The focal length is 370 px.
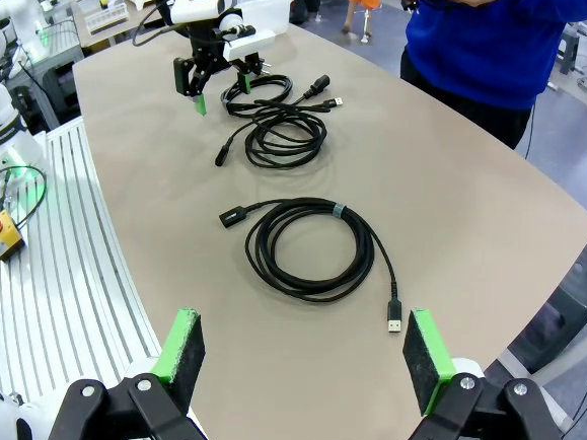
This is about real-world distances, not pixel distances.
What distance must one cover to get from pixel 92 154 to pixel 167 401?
0.626m

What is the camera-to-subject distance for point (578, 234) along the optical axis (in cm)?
42.2

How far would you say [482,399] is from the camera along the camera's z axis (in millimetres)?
85

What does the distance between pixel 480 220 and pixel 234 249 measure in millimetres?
319

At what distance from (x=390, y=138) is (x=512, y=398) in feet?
1.726

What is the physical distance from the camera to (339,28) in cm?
311.0

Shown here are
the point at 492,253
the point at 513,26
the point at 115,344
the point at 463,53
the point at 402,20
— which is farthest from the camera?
the point at 402,20

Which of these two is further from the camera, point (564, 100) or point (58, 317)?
point (564, 100)

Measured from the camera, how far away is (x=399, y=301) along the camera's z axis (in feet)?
1.253

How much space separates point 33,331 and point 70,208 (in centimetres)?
29.5

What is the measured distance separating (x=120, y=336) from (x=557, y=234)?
26.40 inches

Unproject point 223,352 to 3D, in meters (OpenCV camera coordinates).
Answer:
(-0.071, 0.134, 0.354)

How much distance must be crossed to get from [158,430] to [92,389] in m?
0.026

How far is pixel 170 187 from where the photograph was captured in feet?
1.693

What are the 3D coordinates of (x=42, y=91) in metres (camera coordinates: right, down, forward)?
(-1.352, -0.695, 1.577)

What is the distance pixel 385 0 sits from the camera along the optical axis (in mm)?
3766

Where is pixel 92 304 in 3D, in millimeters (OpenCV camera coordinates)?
(-344, 144, 558)

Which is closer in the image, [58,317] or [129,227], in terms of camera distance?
[129,227]

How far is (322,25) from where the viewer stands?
3178mm

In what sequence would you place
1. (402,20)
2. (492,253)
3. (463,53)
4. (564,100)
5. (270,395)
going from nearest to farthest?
(270,395), (492,253), (463,53), (564,100), (402,20)

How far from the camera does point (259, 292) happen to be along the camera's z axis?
15.69 inches

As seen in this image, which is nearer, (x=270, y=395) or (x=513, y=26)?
(x=270, y=395)

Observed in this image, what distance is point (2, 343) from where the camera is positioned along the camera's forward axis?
0.502 m
